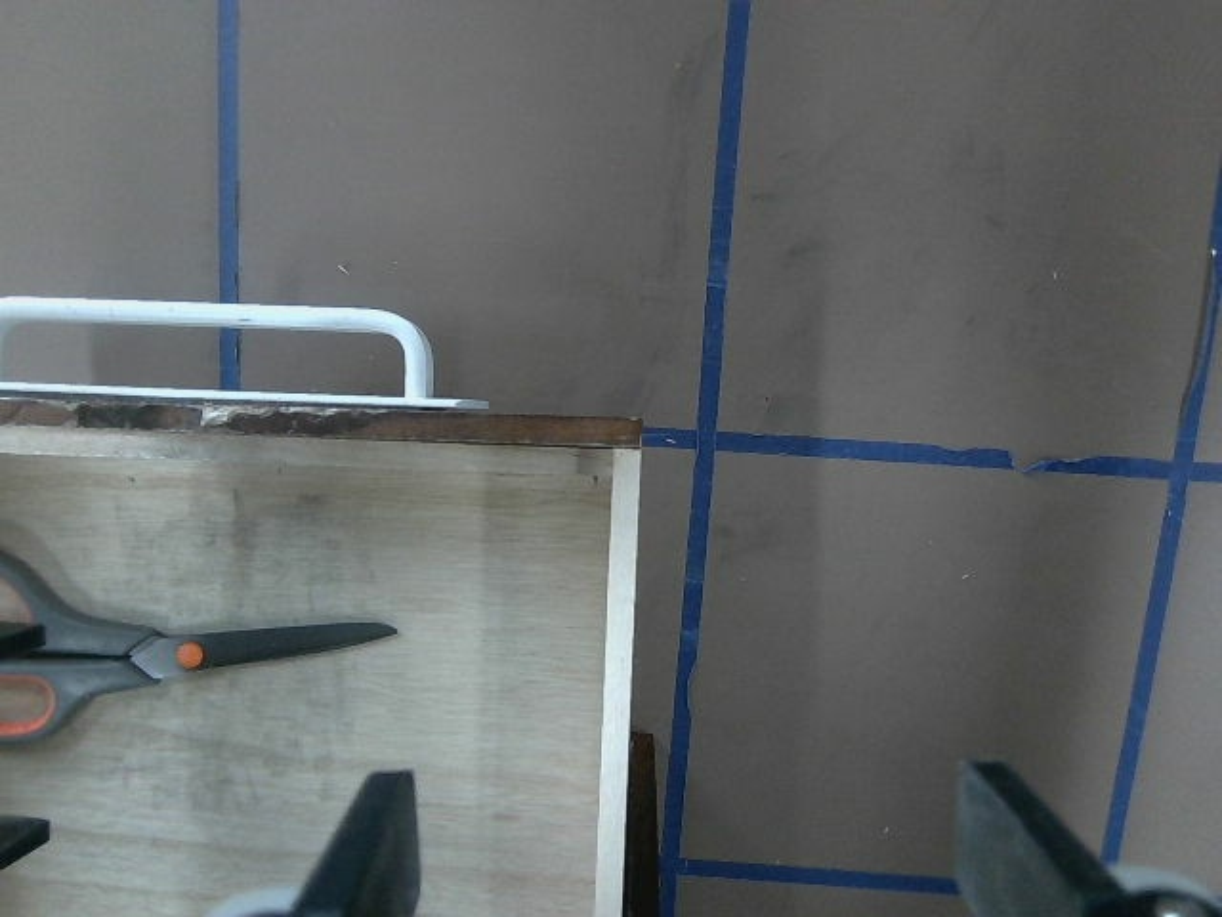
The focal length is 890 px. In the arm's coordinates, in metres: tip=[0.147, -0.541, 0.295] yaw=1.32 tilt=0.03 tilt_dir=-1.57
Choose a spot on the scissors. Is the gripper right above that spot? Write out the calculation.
Scissors: pixel (90, 658)
Where the gripper would land: (662, 511)
Error right in the image: about -0.221 m
Error up in the image: about -0.034 m
Image right, in the arm's axes = (cos(yaw), sin(yaw)) = (cos(1.32), sin(1.32)) = (0.248, 0.969)
Image up, in the arm's axes = (-sin(yaw), cos(yaw)) = (-0.969, 0.248)
Move = error right * image right + error up * image up = -0.221 * (0.248, 0.969) + (-0.034) * (-0.969, 0.248) = (-0.022, -0.223) m
New position = tip + move = (0.147, -0.541) + (-0.022, -0.223) = (0.125, -0.764) m
Length of the move = sqrt((-0.022)^2 + (-0.223)^2) = 0.224 m
Lined up (within 0.02 m)? 0.224 >= 0.02, so no
